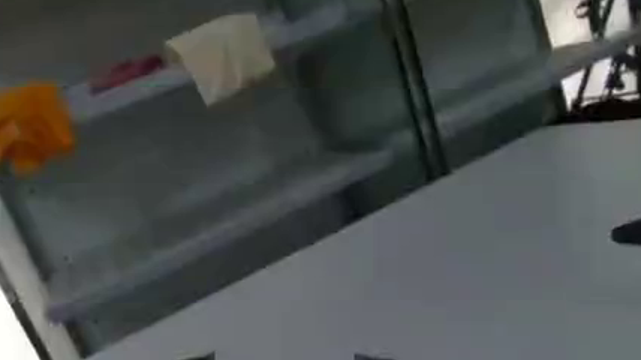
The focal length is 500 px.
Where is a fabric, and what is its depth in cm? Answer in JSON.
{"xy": [20, 123], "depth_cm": 94.6}
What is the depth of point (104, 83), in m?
1.110
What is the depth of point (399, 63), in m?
1.112
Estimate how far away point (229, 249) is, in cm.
149.5
